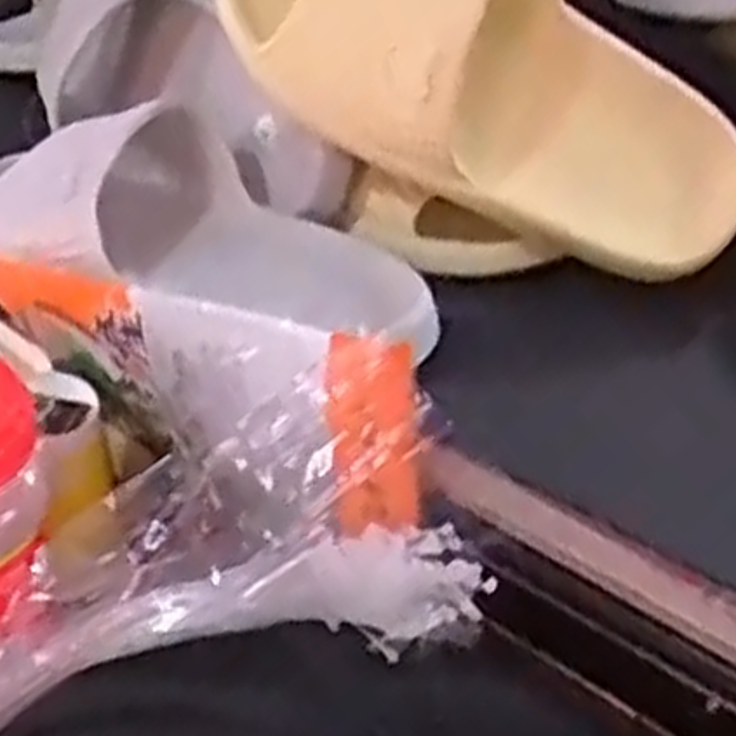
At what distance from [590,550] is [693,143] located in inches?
8.19

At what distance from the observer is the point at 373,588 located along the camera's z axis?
47.1cm

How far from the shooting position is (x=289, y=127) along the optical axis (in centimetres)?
60.9

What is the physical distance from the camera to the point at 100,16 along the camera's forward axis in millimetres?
695

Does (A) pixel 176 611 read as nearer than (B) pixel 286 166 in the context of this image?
Yes

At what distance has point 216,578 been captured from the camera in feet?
1.467

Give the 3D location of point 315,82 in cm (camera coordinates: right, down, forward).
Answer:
(-2.2, -11.9, 57.1)

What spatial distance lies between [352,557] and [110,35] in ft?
1.161

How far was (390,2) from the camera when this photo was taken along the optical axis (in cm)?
55.5

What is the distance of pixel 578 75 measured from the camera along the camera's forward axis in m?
0.583

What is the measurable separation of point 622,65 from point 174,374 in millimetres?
225

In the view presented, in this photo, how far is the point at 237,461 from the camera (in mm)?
454

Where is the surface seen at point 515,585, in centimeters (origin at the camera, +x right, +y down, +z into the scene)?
(5.3, 7.9, 48.8)

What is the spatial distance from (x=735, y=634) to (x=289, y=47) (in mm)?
296

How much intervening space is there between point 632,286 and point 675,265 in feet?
0.069

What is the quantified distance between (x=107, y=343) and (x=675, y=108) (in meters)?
0.257

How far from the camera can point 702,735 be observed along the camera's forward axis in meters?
0.456

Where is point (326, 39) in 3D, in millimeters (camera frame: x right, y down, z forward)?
(-18, -135, 563)

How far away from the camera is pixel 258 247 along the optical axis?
61.3 cm
